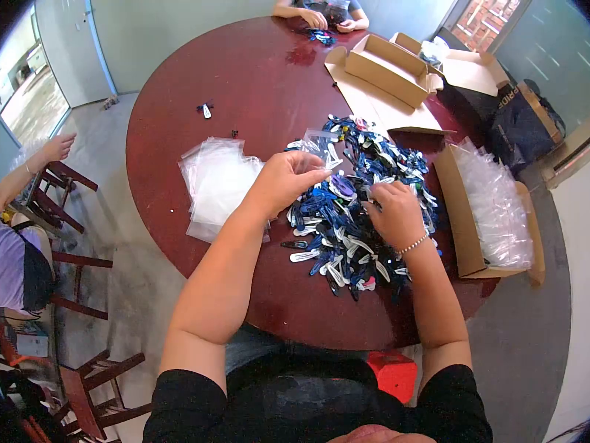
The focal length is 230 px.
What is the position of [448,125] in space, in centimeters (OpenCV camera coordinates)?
(55.2, -34.9, 62.8)

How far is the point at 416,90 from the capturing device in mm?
533

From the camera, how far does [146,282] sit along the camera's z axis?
102.2 cm

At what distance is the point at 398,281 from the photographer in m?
0.380

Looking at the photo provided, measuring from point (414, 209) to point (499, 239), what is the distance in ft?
0.839

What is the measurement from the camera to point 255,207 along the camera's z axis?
287 mm

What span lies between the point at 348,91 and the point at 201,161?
1.485 ft

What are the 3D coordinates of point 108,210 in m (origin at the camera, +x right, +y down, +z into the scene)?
(-1.202, -0.073, 1.089)

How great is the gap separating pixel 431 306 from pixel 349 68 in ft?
2.231

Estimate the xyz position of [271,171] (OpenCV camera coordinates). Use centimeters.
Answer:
(-3.1, -6.6, 29.8)

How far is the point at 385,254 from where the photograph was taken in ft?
1.284

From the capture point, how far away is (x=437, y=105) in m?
0.662

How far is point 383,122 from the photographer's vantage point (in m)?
0.542

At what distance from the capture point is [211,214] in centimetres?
36.3

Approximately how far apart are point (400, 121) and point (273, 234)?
0.490 metres

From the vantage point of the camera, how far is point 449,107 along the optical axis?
63.3 centimetres
